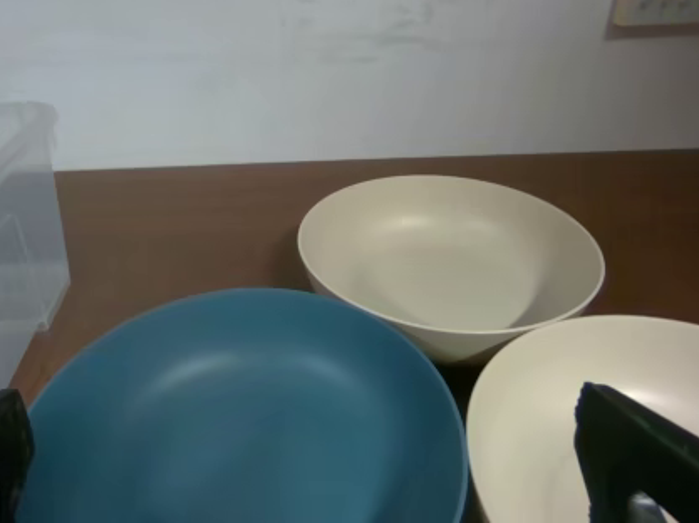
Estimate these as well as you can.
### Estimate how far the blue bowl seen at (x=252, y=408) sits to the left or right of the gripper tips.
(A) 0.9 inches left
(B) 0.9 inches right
A

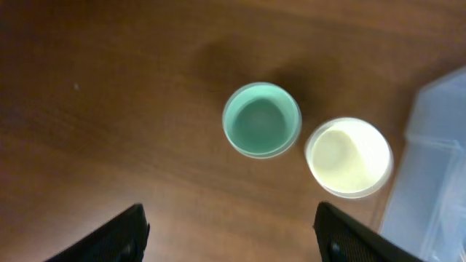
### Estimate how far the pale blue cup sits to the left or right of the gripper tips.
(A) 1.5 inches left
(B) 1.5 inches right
B

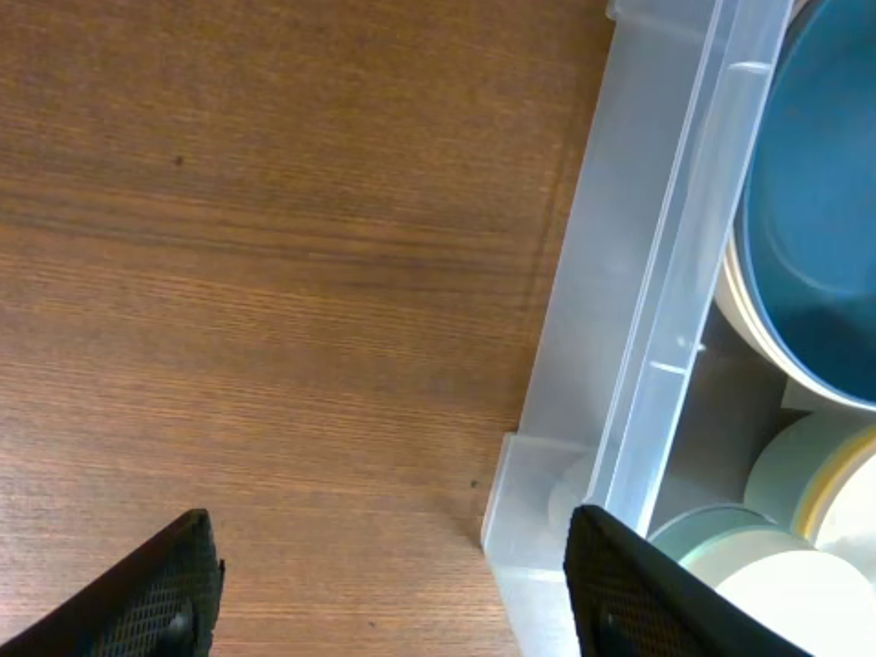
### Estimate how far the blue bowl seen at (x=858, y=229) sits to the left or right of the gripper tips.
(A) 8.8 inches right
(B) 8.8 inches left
A

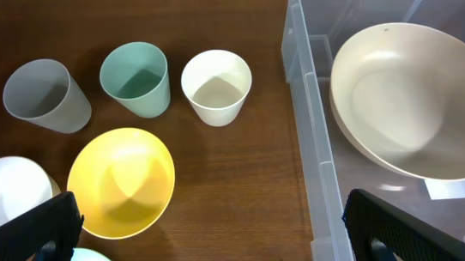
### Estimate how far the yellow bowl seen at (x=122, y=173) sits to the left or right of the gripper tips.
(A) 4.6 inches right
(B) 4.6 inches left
B

